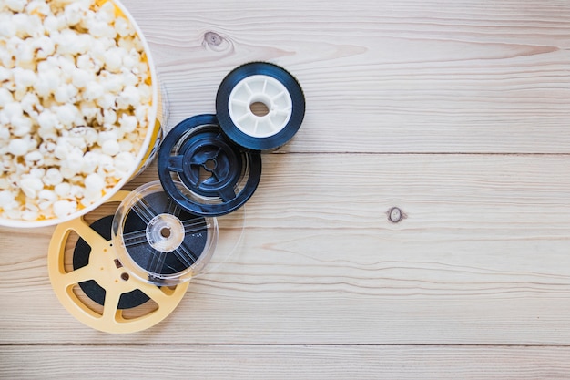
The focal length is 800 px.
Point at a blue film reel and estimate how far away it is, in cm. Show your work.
Position in the image: (207, 168)
Edges: (166, 136), (247, 200)
Span in the image = sqrt((247 - 166)**2 + (200 - 136)**2) = 103 px
Physical span ~ 7.4 cm
Depth = focal length * physical span / span in the image = 800 * 7.4 / 103 = 57.5 cm
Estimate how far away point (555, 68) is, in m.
0.603
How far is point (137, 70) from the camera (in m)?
0.521
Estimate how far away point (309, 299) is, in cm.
60.2
